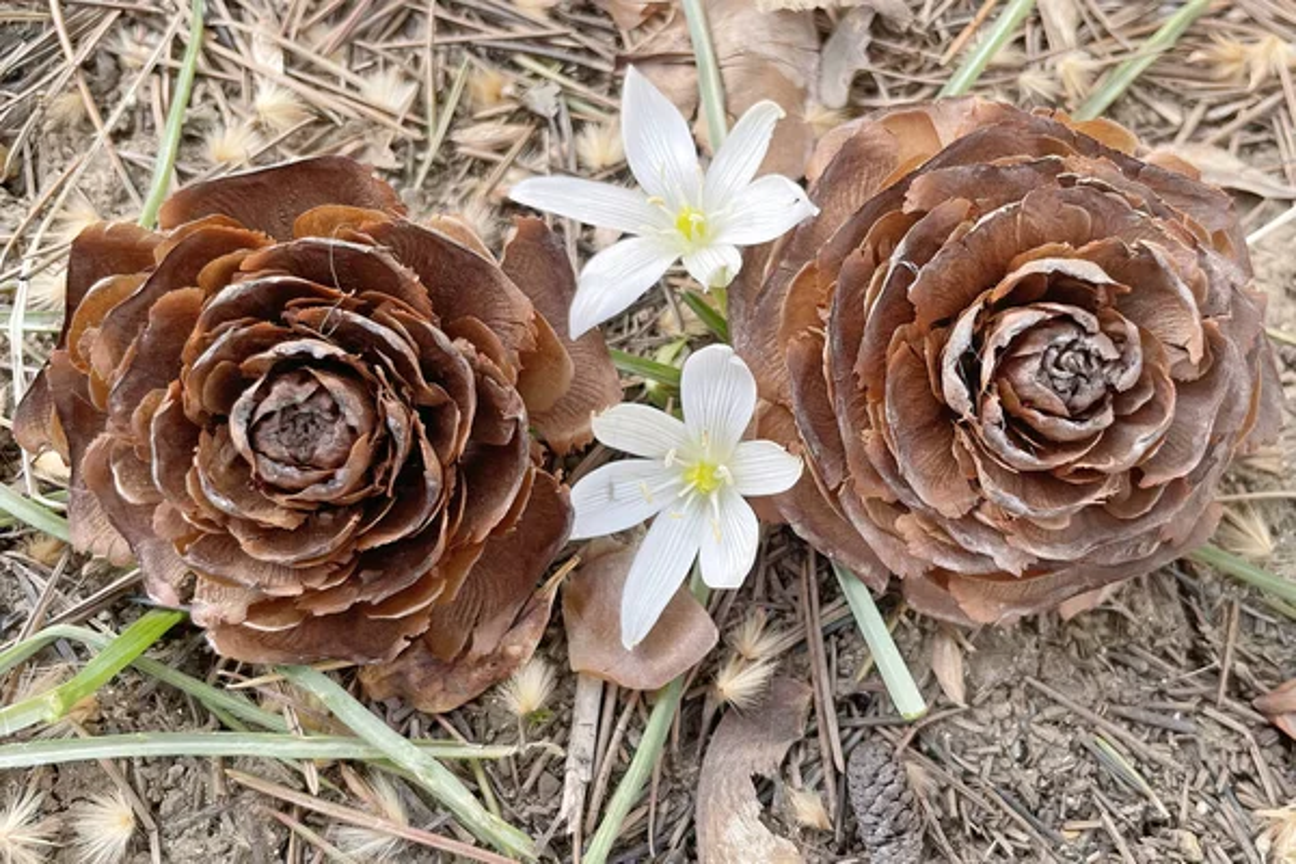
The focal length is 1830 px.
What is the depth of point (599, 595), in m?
0.25
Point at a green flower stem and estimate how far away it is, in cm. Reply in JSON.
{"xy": [413, 763], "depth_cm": 23.7}
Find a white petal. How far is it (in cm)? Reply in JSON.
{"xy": [590, 204], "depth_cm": 23.7}
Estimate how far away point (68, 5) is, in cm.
26.9
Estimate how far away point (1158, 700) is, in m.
0.26
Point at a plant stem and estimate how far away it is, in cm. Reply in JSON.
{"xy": [882, 646], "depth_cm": 24.3}
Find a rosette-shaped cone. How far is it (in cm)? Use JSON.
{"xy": [322, 417], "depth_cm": 21.4}
